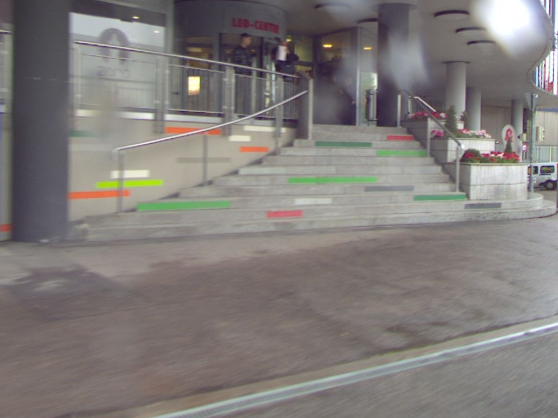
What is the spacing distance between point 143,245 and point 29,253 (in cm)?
152

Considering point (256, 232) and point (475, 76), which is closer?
point (256, 232)

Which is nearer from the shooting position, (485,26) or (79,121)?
(79,121)

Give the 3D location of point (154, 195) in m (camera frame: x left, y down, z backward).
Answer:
(2.07, -0.22, -10.18)

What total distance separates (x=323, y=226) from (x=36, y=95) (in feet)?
16.4

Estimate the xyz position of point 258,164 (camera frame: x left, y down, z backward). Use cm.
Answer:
(39, -80, -1150)

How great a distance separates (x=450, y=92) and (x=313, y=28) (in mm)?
9061

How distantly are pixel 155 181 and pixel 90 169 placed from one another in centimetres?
123

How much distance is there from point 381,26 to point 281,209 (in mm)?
7312

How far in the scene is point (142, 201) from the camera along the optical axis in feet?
31.7

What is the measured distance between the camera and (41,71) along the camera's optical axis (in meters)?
8.17

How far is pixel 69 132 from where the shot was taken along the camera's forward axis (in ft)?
29.0

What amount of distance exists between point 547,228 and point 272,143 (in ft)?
17.7

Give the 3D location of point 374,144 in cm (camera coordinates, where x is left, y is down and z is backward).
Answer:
(-213, -140, -1376)

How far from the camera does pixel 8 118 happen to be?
8.30 metres

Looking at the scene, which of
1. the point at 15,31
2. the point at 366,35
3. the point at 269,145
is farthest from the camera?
the point at 366,35

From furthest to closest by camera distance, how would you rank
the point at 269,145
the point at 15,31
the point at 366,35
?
the point at 366,35, the point at 269,145, the point at 15,31

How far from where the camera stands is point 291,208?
10.6 metres

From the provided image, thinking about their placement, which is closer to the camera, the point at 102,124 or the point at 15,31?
the point at 15,31

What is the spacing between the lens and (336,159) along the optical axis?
12658 millimetres

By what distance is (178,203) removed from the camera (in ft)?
32.7

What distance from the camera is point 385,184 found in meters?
12.2

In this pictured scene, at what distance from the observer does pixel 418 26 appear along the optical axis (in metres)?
18.6
